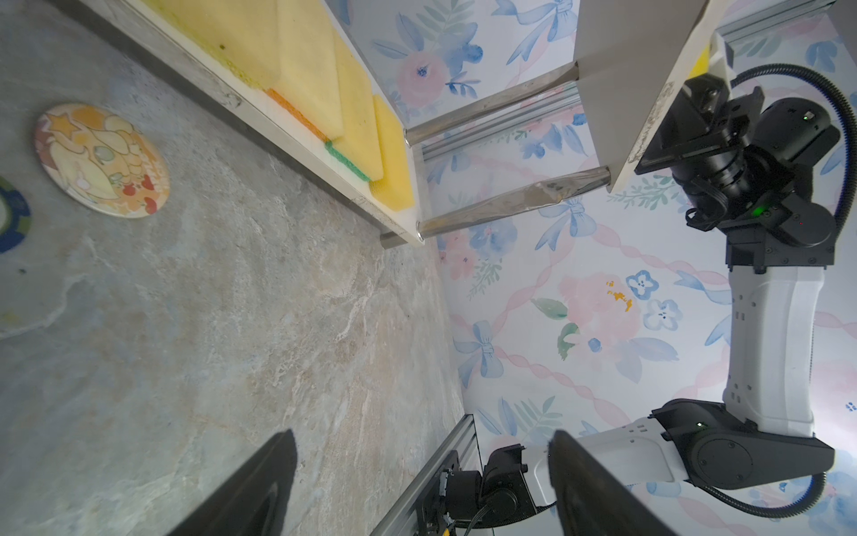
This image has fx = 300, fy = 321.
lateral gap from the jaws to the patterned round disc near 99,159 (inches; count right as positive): -6.7
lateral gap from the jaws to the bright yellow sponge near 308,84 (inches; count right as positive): -3.2
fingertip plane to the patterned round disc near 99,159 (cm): 11.1
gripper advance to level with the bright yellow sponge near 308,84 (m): 0.196
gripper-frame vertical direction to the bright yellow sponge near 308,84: up
